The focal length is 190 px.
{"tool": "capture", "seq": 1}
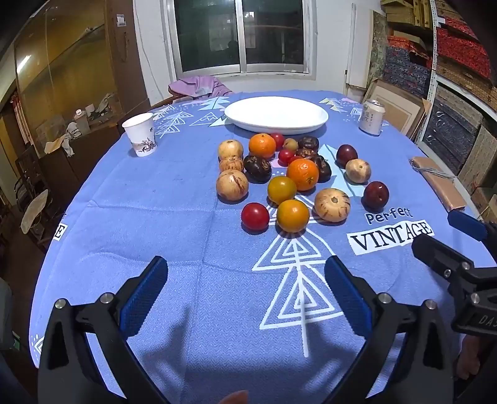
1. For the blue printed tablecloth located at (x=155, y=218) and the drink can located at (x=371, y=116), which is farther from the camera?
Probably the drink can.
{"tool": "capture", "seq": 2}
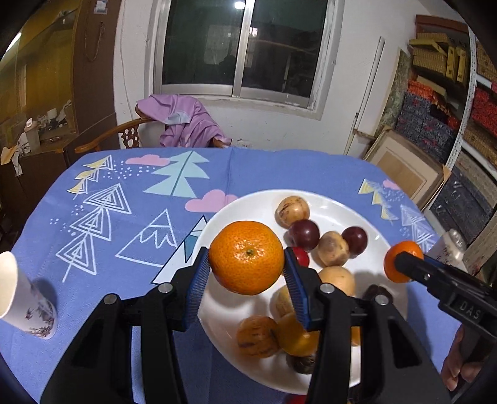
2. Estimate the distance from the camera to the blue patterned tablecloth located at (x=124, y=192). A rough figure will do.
Its depth is about 27 cm.
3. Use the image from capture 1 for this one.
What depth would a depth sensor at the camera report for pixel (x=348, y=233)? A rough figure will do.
I'd estimate 21 cm.
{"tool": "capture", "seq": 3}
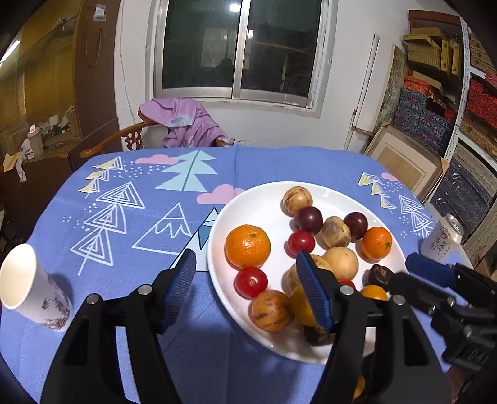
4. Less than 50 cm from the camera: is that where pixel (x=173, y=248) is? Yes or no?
yes
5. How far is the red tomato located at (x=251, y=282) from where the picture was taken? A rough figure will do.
Close to 16 cm.
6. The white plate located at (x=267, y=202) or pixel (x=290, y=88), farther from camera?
Pixel (x=290, y=88) is the more distant one.
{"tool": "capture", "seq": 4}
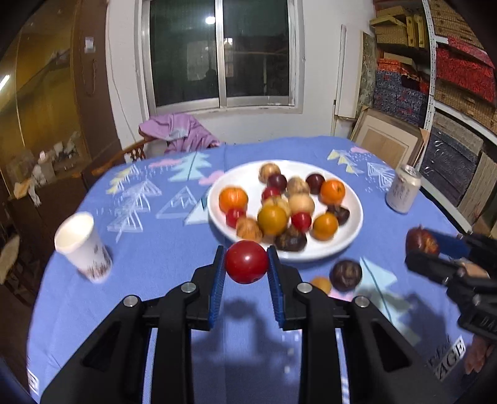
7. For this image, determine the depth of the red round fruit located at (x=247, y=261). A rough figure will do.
Roughly 11 cm from the viewpoint.
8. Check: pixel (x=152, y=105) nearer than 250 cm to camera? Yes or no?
yes
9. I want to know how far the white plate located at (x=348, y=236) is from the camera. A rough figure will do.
That's 23 cm.
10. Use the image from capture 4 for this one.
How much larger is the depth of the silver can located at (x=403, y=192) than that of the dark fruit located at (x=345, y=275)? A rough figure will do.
9 cm.
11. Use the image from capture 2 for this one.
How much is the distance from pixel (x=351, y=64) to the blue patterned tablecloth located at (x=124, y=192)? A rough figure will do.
About 142 cm, straight-line.
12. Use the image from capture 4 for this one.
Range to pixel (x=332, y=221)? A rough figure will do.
Estimated at 24 cm.
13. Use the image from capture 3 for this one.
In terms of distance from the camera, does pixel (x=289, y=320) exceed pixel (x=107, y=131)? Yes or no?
no
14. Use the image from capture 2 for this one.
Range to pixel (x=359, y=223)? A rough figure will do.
I'd estimate 25 cm.
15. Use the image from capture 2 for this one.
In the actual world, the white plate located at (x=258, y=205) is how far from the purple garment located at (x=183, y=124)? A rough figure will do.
About 73 cm apart.
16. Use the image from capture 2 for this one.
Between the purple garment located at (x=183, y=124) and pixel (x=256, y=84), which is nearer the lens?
Going with the purple garment located at (x=183, y=124).
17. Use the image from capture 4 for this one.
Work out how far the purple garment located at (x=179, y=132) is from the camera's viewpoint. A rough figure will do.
Close to 94 cm.
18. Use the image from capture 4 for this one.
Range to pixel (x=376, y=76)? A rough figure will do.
Roughly 103 cm.
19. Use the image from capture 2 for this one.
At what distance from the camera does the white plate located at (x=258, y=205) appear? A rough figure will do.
Looks like 25 cm.
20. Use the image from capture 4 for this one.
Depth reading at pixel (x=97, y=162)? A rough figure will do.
Pixel (x=97, y=162) sits about 83 cm away.
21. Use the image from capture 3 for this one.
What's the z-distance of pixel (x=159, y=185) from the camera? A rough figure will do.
About 30 cm from the camera.
